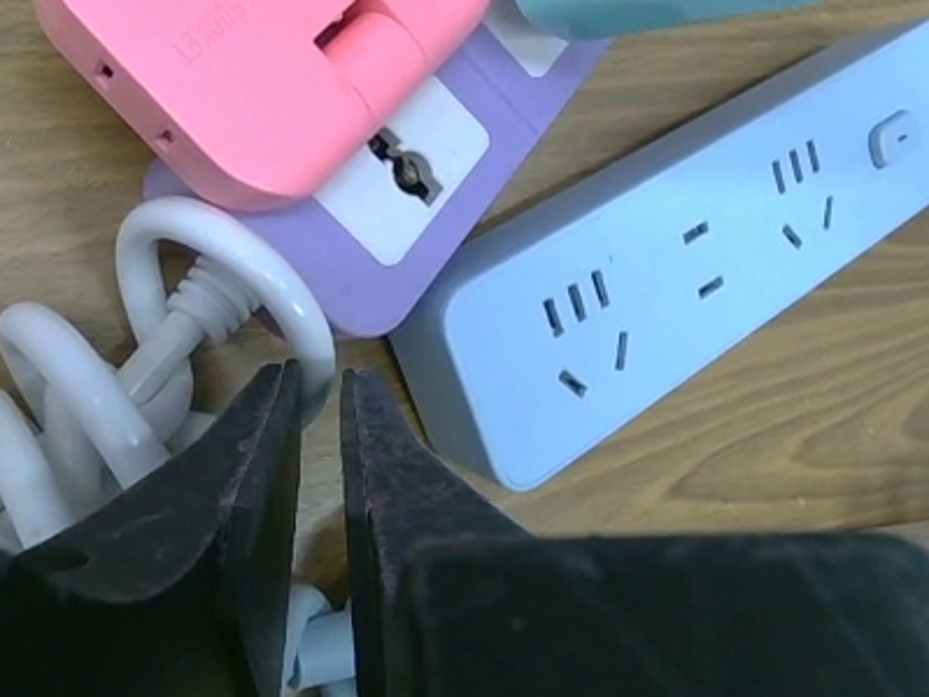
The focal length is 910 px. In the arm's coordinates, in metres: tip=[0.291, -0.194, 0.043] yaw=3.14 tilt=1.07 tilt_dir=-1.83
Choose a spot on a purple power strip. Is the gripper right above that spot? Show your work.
Purple power strip: pixel (364, 290)
Where the gripper would land: (322, 384)
Offset right in the image: about 0.008 m
Offset up in the image: about 0.016 m
Image right, in the arm's axes = (cos(yaw), sin(yaw)) = (cos(3.14), sin(3.14)) = (-1.000, 0.002)
Image up, in the arm's axes = (-sin(yaw), cos(yaw)) = (-0.002, -1.000)
Move = offset right * image right + offset up * image up = 0.008 * (-1.000, 0.002) + 0.016 * (-0.002, -1.000) = (-0.008, -0.016) m
Target = tip + move = (0.291, -0.194) + (-0.008, -0.016) = (0.283, -0.210) m
Distance to move = sqrt((-0.008)^2 + (-0.016)^2) = 0.018 m
Lined up (within 0.02 m)? 0.018 < 0.02, so yes
